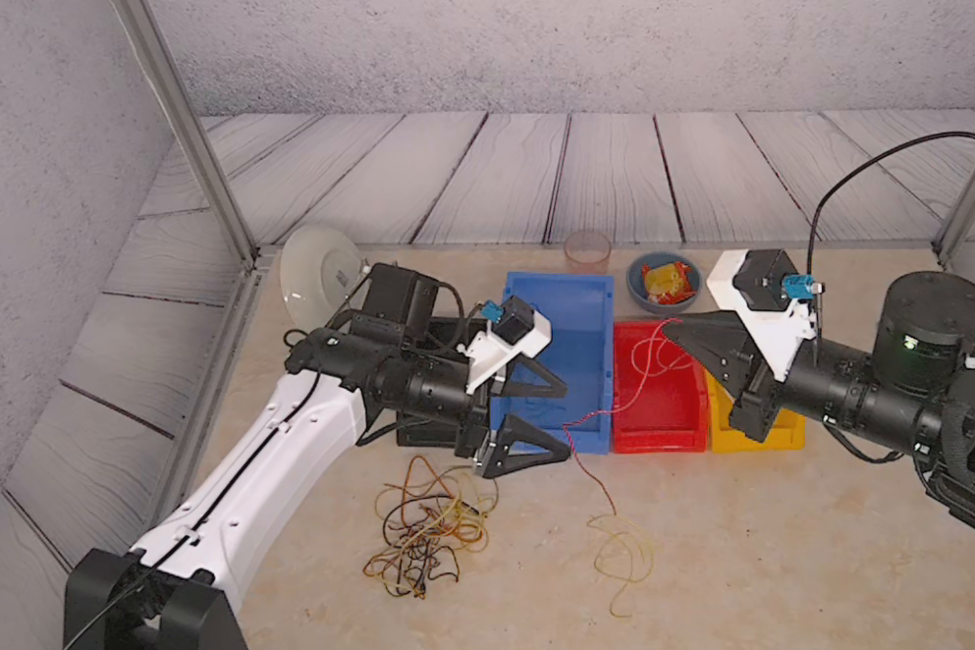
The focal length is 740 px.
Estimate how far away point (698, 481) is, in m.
0.961
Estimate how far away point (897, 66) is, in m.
1.024
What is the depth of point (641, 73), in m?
1.030
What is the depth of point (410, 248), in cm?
126.5
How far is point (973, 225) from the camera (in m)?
1.200
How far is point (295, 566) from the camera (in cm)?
89.4
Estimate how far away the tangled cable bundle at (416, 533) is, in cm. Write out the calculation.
Edge pixels: (376, 493), (457, 573)
Physical size ≈ 14.7 cm
Size in the image = √((457 - 376)² + (573 - 493)²) = 114 px
Depth = focal length × physical size / size in the image = 740 × 14.7 / 114 = 95.4 cm
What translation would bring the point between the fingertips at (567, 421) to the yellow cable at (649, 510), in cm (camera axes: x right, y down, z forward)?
10.9, 15.1, 23.5
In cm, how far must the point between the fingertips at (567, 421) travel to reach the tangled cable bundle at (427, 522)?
29.7
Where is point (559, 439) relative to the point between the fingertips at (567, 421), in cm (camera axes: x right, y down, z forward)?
-0.8, 1.0, -3.5
